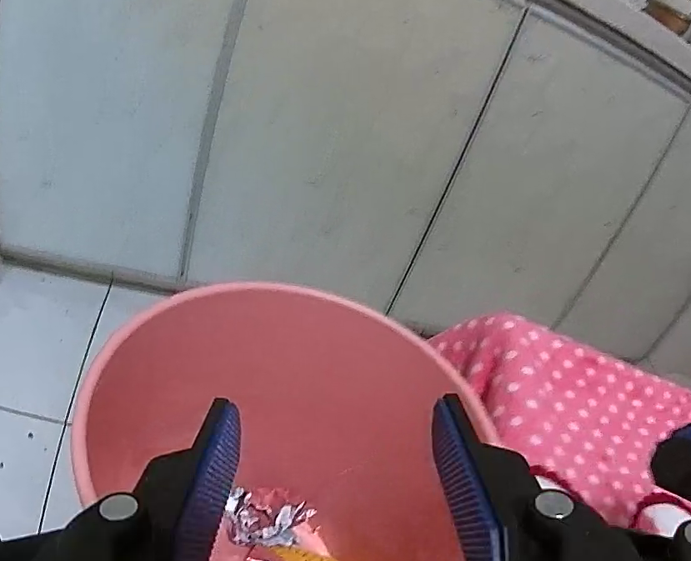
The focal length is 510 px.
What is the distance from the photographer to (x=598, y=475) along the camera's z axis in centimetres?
28.4

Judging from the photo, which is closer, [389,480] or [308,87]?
[389,480]

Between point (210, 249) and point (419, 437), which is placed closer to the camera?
point (419, 437)

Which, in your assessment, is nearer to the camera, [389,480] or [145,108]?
[389,480]

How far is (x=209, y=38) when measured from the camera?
640 millimetres

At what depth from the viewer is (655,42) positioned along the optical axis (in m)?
0.673

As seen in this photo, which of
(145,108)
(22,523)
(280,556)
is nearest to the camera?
(280,556)

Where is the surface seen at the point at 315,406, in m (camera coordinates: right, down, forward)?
(-0.021, 0.088, 0.354)

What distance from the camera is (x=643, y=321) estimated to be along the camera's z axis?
3.651 feet

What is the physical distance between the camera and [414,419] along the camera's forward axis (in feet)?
1.042

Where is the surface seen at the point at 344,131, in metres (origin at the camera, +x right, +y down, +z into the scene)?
(-0.001, -0.225, 0.753)

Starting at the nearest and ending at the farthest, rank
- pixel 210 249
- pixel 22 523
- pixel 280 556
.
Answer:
1. pixel 280 556
2. pixel 22 523
3. pixel 210 249

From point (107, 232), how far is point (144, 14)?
1.255 feet

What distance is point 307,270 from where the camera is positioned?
3.004 ft

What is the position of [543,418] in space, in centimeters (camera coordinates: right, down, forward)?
(12.4, 8.6, 29.7)

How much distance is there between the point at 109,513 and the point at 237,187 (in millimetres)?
758

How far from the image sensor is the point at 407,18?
2.133 feet

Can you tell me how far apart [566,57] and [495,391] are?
61.4 cm

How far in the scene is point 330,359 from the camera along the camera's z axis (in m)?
0.338

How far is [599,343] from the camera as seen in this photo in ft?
3.740

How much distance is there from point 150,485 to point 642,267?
114.4 centimetres

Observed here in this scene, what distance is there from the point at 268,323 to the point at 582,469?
0.725 feet

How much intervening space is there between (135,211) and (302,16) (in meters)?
0.416
